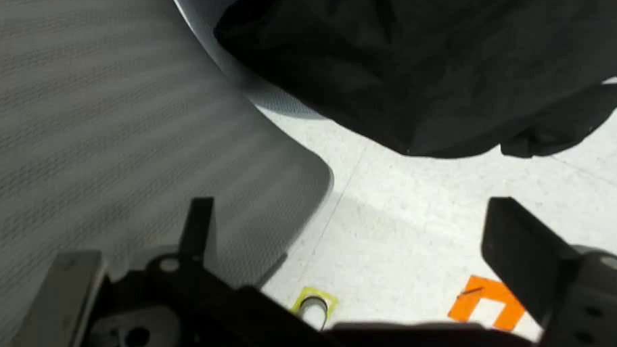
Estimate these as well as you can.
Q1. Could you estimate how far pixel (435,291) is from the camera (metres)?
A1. 1.222 metres or so.

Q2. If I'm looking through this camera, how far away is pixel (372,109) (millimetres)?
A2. The depth is 419 millimetres.

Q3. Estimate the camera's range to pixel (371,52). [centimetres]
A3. Its depth is about 38.5 centimetres.

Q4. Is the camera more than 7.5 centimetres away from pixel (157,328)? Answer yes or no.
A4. Yes

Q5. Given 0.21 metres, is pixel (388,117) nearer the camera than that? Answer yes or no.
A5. No

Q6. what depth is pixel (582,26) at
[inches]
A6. Estimated at 14.6 inches.

